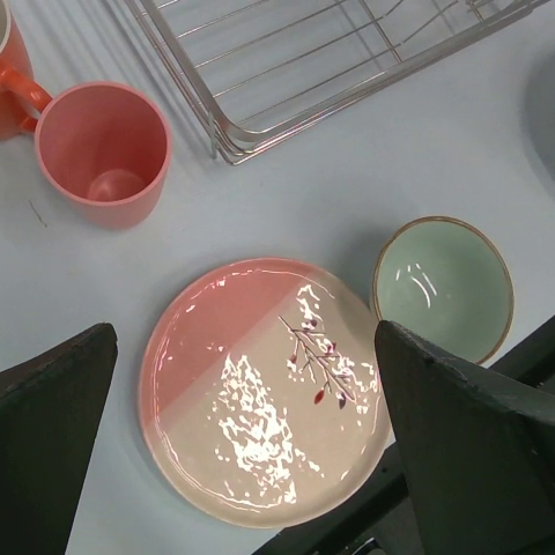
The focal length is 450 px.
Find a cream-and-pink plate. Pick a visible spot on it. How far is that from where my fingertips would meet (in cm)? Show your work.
Where the fingertips would meet: pixel (243, 335), depth: about 14.9 cm
Cream-and-pink plate: pixel (264, 415), depth: about 35.4 cm
Forward = object depth - fingertip depth = 35.4 - 14.9 = 20.5 cm
Right of the fingertips: about 1.4 cm
Down from the fingertips: about 8.8 cm
Distance = sqrt(forward^2 + right^2 + down^2) = sqrt(20.5^2 + 1.4^2 + 8.8^2) = 22.4 cm
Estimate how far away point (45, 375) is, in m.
0.100
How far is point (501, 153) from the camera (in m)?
0.443
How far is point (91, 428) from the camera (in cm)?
12.8
